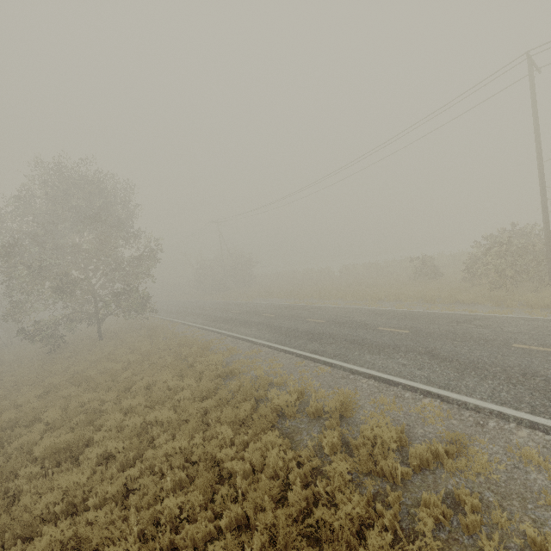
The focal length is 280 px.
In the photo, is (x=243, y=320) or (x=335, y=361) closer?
(x=335, y=361)

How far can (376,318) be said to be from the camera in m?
14.7

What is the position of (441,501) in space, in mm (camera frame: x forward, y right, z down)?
(4531, 2726, 3717)

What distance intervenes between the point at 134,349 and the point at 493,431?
18.2 metres

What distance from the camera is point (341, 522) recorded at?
4332 millimetres

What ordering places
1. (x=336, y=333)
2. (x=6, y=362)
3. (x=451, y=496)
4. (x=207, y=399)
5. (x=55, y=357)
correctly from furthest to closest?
(x=6, y=362), (x=55, y=357), (x=336, y=333), (x=207, y=399), (x=451, y=496)

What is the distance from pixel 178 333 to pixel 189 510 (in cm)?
1661

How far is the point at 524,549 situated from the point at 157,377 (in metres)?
12.4

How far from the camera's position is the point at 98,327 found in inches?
888

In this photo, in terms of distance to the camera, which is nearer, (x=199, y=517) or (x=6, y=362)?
(x=199, y=517)

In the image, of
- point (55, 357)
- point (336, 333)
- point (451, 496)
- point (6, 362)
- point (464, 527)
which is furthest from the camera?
point (6, 362)

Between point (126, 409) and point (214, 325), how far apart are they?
36.7 ft

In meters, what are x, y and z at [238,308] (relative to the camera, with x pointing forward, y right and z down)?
(25.77, -3.42, 3.10)

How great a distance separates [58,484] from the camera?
6754 mm

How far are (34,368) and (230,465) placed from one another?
18338 millimetres

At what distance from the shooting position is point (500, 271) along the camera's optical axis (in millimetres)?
15438

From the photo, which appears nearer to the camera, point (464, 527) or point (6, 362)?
point (464, 527)

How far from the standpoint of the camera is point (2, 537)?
221 inches

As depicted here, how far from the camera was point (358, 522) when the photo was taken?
4430mm

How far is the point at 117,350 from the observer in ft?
58.0
